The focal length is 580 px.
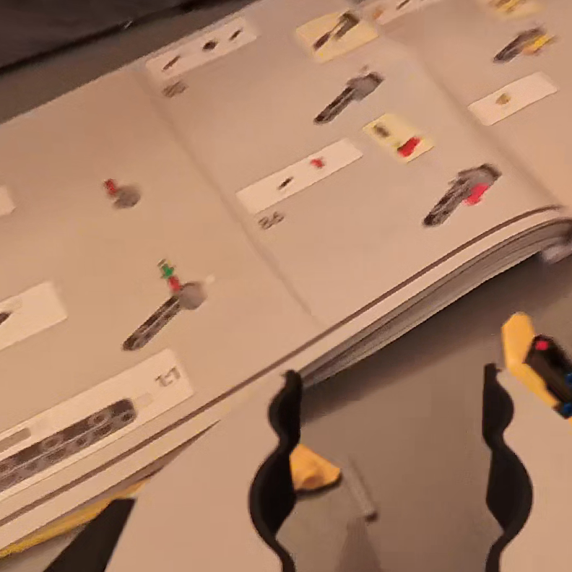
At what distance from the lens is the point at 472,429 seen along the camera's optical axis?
190mm

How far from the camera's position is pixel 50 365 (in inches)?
8.90

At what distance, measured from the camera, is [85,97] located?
0.32 meters

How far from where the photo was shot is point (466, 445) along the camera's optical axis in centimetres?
18.6

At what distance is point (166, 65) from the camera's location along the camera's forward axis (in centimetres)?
31.8

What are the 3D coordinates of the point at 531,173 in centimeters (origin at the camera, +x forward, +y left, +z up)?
(25.5, -10.9, 4.6)

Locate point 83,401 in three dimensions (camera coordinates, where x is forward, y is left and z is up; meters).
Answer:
(0.214, 0.067, -0.043)

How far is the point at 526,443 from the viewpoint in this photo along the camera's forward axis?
9.5cm

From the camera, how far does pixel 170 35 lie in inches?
14.05

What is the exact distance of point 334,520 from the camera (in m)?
0.18

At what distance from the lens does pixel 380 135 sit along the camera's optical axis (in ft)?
0.87
